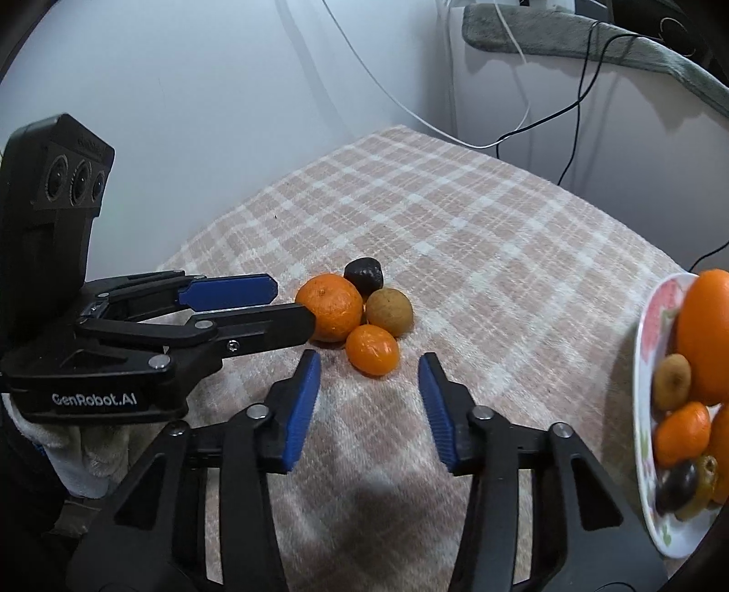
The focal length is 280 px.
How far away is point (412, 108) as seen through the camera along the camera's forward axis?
37.9cm

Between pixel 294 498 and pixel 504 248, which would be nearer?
pixel 294 498

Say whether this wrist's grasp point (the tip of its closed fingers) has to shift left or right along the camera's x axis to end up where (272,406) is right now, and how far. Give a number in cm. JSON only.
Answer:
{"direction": "left", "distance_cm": 3.1}

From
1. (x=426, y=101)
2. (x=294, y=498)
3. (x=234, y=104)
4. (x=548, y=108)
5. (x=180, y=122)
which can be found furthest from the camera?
(x=426, y=101)

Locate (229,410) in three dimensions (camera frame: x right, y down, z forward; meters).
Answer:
(-0.080, 0.072, 0.139)

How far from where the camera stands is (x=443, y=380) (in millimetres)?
92

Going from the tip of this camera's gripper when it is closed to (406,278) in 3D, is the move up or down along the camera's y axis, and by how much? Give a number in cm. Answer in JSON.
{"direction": "up", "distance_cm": 4.2}

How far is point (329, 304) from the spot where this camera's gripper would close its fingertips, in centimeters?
3.8

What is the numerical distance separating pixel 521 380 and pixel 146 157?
0.371 m

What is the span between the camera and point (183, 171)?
0.792 feet

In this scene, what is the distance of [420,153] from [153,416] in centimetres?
32.6

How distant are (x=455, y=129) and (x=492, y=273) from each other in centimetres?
41.0

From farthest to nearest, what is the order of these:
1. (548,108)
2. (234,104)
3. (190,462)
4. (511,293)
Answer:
(548,108) → (234,104) → (511,293) → (190,462)

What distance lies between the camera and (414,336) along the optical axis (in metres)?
0.154

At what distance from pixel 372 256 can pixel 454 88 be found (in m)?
0.405

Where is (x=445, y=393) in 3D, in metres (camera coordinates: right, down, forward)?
(0.026, 0.035, 0.085)

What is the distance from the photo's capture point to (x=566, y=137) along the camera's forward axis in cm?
28.4

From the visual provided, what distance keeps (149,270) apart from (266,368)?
0.246 meters

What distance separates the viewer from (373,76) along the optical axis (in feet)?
1.013

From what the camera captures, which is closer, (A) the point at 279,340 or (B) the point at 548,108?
(A) the point at 279,340

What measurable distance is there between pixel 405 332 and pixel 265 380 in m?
0.086

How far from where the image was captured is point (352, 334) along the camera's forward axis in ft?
0.466

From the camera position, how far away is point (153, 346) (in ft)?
0.248

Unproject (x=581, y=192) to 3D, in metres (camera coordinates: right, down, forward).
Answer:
(0.327, -0.145, 0.317)

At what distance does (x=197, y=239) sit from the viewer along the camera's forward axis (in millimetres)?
268

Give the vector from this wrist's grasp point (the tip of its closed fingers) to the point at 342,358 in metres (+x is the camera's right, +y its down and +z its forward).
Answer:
(-0.015, 0.003, 0.023)

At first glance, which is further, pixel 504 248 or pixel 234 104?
pixel 234 104
